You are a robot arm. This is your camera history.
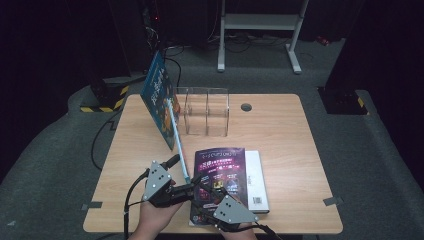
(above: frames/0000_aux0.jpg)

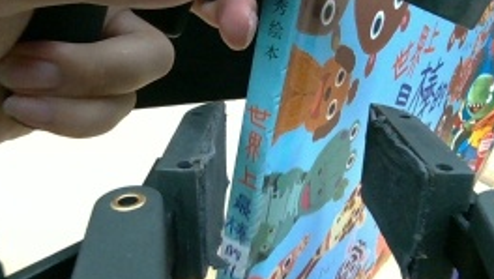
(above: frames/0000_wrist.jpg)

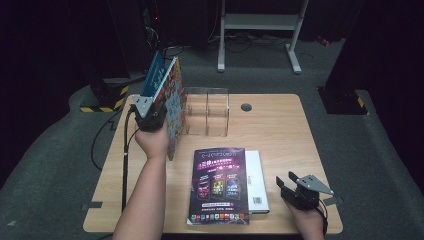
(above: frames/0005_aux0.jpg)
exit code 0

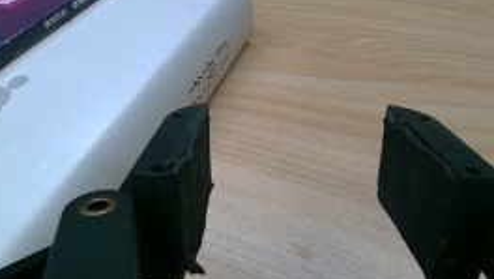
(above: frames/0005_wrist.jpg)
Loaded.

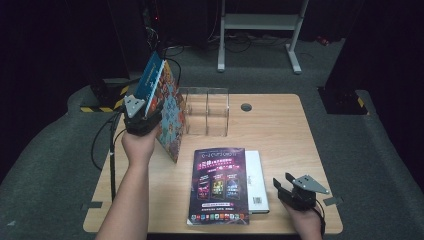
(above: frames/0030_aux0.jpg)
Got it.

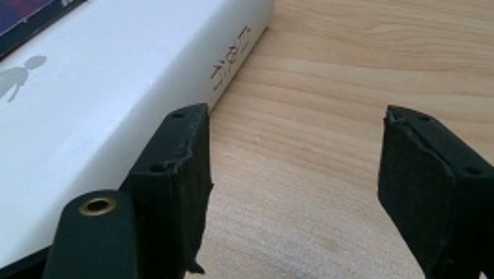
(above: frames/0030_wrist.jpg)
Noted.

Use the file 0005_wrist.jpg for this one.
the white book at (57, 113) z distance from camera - 138 mm
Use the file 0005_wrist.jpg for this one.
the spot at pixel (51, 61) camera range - 156 mm
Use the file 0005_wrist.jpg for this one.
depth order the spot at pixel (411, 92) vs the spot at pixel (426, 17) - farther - the spot at pixel (426, 17)
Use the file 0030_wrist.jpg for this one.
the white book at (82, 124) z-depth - 125 mm
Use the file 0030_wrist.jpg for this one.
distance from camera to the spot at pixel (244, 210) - 146 mm
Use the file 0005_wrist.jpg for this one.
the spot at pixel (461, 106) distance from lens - 187 mm
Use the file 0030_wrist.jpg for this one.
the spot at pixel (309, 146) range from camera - 164 mm
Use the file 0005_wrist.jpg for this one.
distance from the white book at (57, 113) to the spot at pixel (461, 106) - 173 mm
